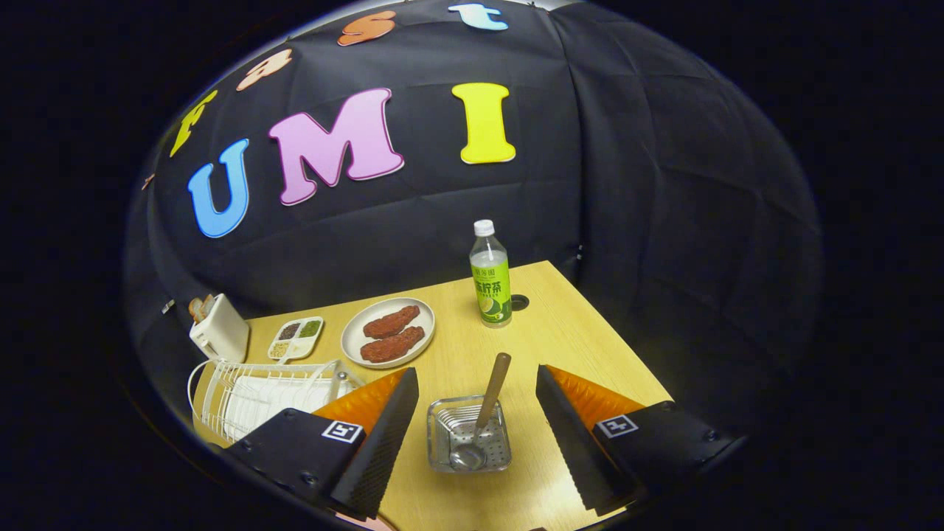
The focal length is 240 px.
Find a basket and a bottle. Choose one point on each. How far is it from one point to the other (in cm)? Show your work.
Basket: at (465, 434), depth ≈ 22.1 cm
Bottle: at (490, 276), depth ≈ 36.3 cm
Offset across the image ≈ 21.2 cm
Depth offset = 36.3 − 22.1 = 14.2 cm
Distance = √(offset across the image² + depth offset²) = √(21.2² + 14.2²) = 25.5 cm
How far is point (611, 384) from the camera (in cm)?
26.4
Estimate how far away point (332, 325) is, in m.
0.48
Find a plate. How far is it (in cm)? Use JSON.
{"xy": [356, 339], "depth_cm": 42.7}
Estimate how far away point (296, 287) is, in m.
0.58
